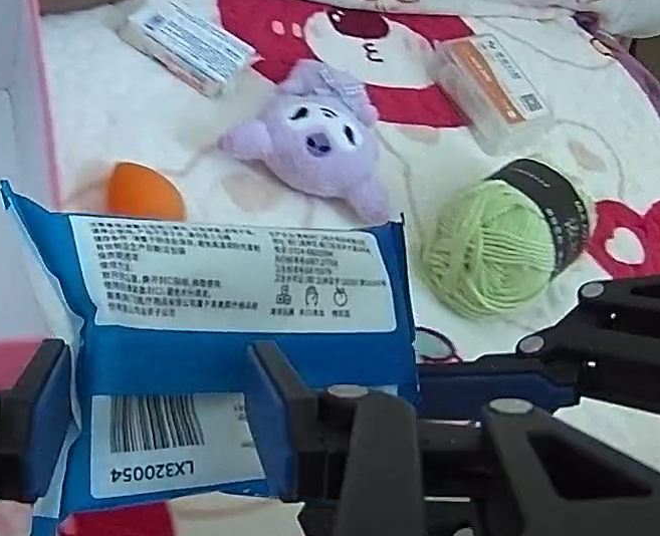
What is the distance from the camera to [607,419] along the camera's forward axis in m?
0.465

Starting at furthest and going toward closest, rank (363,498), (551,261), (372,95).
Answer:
(372,95) > (551,261) > (363,498)

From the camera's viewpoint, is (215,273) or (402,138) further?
(402,138)

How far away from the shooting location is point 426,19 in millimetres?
588

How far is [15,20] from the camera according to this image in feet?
1.148

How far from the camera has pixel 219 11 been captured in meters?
0.503

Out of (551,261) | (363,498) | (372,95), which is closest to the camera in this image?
(363,498)

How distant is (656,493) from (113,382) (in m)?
0.100

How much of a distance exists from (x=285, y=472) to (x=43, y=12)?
16.72 inches

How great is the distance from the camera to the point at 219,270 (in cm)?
15.2

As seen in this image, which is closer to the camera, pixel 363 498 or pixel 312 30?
pixel 363 498

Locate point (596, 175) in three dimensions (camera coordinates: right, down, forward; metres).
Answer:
(0.215, -0.068, 0.571)

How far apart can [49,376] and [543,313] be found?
409 mm

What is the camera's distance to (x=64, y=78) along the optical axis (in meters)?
0.434

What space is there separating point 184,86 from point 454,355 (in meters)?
0.237

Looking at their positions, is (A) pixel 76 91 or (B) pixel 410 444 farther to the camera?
(A) pixel 76 91

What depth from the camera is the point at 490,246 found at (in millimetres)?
420

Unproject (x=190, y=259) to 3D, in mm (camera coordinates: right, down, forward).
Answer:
(-28, -2, 148)

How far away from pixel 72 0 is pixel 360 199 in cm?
22.4

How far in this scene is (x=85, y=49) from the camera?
0.449 metres

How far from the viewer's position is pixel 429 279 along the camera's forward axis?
1.490ft

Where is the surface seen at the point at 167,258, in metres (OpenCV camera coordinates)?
(-0.032, -0.002, 0.146)

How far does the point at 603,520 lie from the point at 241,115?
42.5 centimetres
